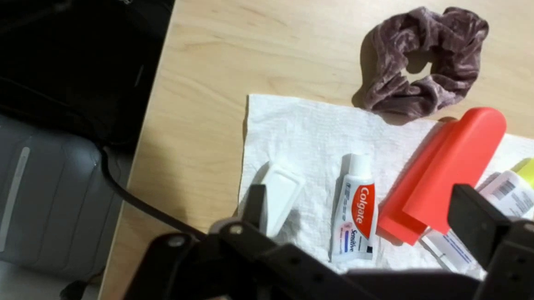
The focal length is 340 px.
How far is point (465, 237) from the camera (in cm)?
14.6
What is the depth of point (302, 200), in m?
0.28
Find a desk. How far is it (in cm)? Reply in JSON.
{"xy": [208, 72], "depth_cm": 26.3}
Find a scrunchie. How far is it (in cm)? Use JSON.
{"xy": [453, 53], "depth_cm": 26.1}
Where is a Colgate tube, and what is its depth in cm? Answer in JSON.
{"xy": [354, 219], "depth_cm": 27.7}
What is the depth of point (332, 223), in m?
0.28
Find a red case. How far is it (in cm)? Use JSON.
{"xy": [447, 177], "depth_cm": 25.9}
